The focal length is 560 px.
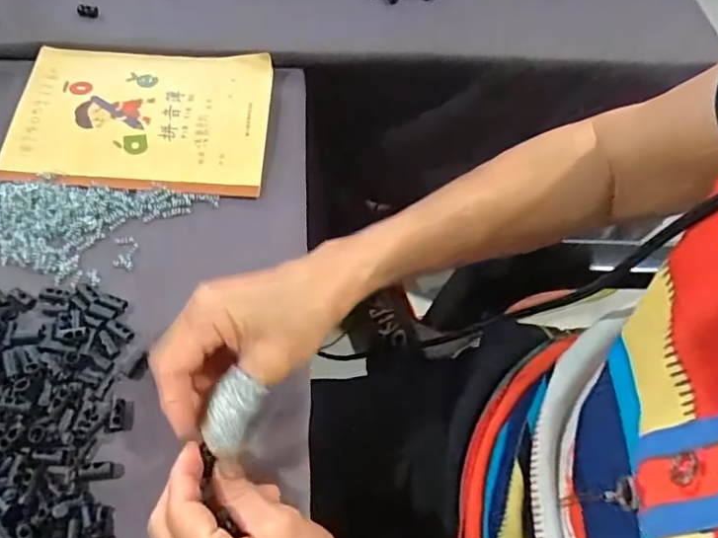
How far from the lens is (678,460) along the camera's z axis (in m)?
0.25

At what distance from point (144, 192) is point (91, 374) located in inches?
5.58

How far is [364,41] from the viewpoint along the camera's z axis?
0.65 m

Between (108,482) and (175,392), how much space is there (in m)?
0.08

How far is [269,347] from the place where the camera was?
0.28 metres

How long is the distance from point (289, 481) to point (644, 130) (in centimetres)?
30.0

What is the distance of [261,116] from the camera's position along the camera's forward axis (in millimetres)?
448

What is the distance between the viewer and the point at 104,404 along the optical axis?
324 mm

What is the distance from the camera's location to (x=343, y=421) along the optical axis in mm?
476

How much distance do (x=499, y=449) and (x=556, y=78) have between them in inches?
13.18

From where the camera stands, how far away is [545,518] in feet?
1.08

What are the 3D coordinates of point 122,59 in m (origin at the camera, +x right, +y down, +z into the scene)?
(-0.211, -0.187, 0.457)

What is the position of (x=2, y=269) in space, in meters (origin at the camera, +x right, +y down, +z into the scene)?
(-0.252, 0.001, 0.356)

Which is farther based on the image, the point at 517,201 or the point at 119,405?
the point at 517,201

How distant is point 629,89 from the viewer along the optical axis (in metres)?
0.54

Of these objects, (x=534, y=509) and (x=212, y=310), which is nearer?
(x=212, y=310)

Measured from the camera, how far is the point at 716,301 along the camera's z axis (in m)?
0.25

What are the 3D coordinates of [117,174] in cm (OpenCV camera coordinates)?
(-19.0, -7.4, 40.6)

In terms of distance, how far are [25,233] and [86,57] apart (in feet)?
0.61

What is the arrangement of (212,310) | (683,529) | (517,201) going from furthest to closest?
(517,201)
(212,310)
(683,529)

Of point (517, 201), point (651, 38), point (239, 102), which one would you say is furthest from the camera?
point (651, 38)

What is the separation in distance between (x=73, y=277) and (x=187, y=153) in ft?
0.43
